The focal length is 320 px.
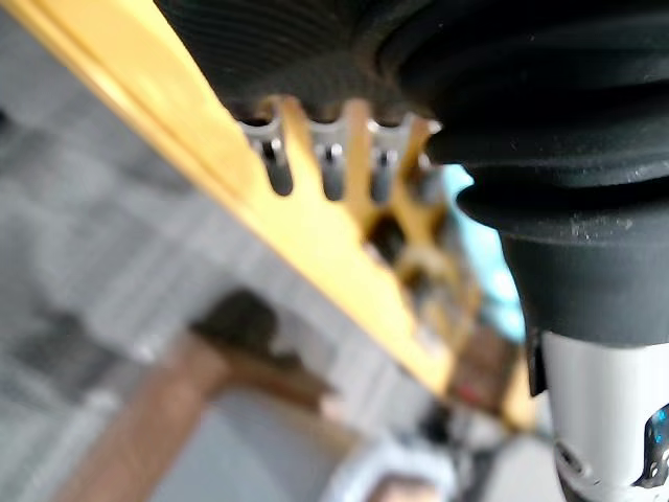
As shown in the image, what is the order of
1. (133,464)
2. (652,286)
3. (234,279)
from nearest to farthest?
(652,286) < (133,464) < (234,279)

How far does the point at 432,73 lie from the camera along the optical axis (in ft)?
0.203

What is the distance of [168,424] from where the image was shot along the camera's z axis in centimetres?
50.8

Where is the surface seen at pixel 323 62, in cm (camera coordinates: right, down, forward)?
(-0.5, -4.8, 7.6)

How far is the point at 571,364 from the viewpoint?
0.284ft

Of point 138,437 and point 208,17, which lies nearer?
point 208,17

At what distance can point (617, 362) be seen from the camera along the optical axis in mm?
77

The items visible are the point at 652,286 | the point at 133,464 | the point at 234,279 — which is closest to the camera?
the point at 652,286

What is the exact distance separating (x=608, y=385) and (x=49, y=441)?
2.607 ft

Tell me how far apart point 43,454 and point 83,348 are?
0.197 metres

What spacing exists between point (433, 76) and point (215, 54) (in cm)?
4.9

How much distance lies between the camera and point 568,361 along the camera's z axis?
0.286 feet

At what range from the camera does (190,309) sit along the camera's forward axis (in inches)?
26.91

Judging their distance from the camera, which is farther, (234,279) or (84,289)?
(234,279)

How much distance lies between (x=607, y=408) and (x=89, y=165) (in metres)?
0.647

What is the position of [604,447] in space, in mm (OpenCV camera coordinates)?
(80, 57, 96)

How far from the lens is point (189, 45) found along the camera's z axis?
0.071m

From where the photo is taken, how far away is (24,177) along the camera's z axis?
1.440ft

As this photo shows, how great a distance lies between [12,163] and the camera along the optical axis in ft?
1.394

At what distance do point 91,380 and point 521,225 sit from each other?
743 mm

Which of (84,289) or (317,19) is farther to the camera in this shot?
(84,289)

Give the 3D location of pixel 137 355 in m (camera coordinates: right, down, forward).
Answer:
(-0.403, 0.185, 0.618)

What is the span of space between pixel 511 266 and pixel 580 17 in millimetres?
53
